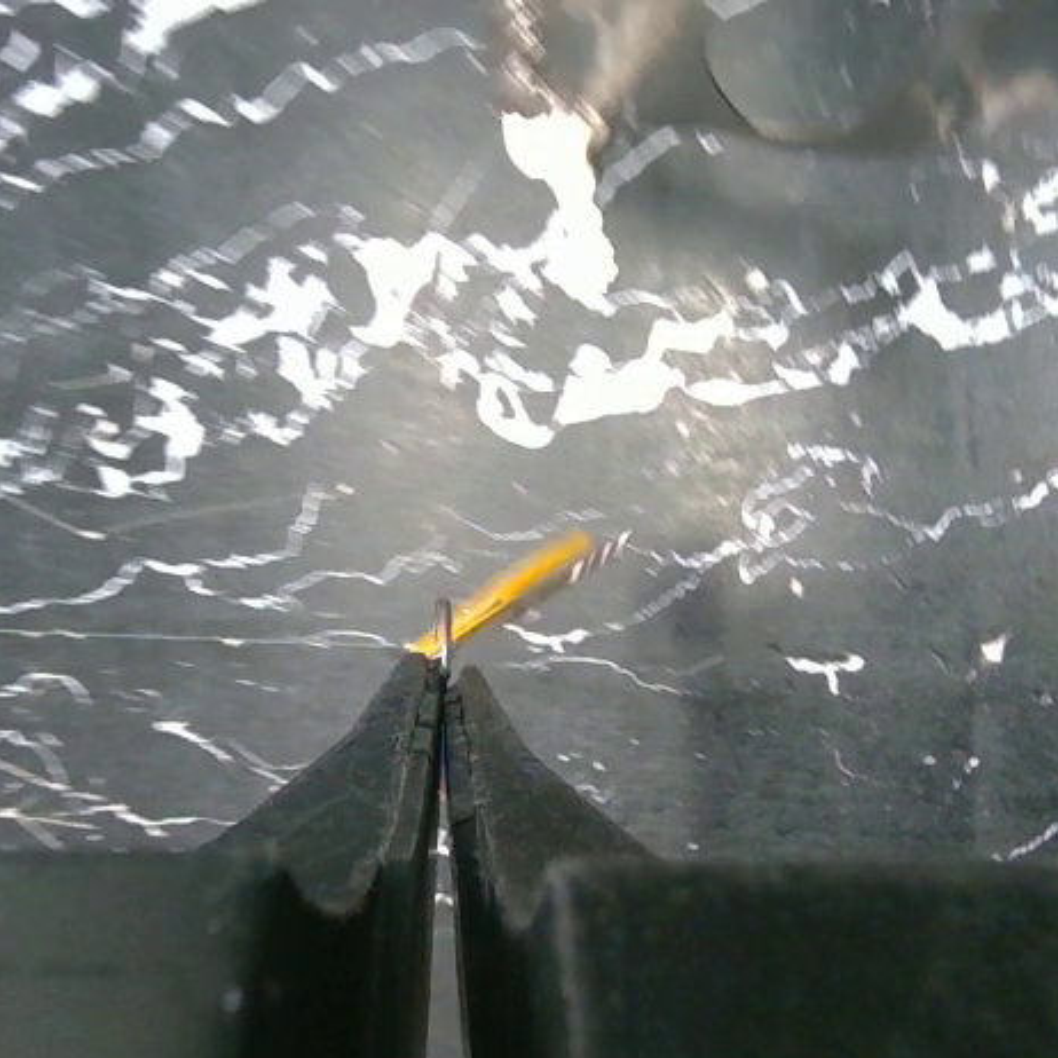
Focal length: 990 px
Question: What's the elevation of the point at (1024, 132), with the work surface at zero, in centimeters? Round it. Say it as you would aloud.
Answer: zero centimetres

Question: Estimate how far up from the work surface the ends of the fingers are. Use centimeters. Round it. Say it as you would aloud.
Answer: eleven centimetres

